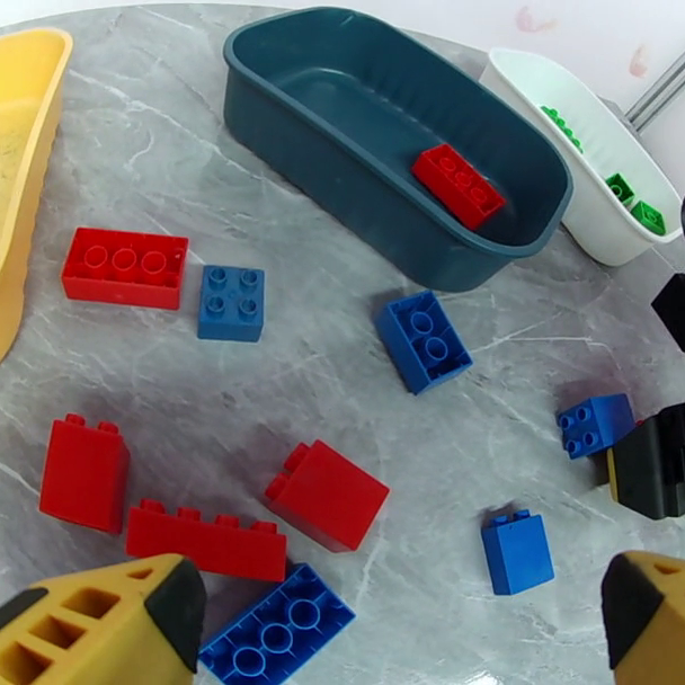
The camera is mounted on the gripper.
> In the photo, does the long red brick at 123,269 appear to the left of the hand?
yes
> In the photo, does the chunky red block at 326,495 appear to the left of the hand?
yes
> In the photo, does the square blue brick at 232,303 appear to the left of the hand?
yes
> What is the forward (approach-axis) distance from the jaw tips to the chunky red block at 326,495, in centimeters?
About 8.0 centimeters, forward only.
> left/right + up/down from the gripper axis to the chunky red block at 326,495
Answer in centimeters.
Move the gripper 3.4 centimeters left and 5.2 centimeters down.
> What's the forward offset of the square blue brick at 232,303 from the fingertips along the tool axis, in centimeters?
14.4 centimeters in the pointing direction.
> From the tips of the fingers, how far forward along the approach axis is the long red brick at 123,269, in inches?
Something like 5.2 inches.
